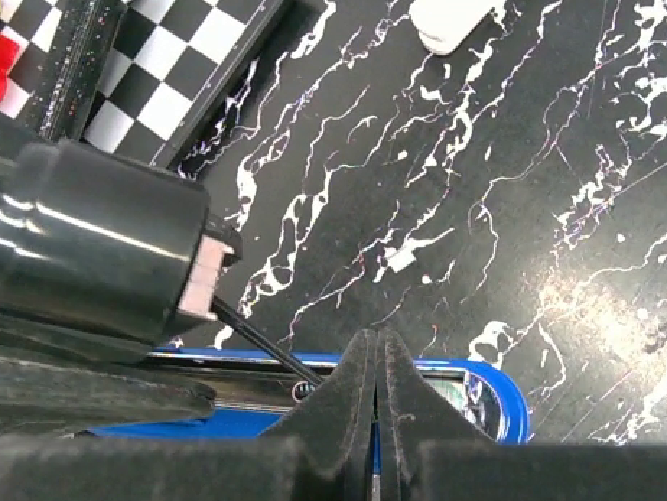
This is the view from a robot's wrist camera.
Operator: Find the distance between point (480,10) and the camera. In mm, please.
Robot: I'd estimate 392 millimeters.
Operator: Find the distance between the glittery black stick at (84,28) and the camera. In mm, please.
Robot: I'd estimate 445 millimeters.
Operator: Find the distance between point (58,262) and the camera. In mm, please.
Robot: I'd estimate 75 millimeters.
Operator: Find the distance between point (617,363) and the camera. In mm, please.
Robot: I'd estimate 328 millimeters.
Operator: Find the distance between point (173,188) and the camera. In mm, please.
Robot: I'd estimate 83 millimeters.
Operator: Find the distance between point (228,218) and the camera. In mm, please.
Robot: I'd estimate 439 millimeters.
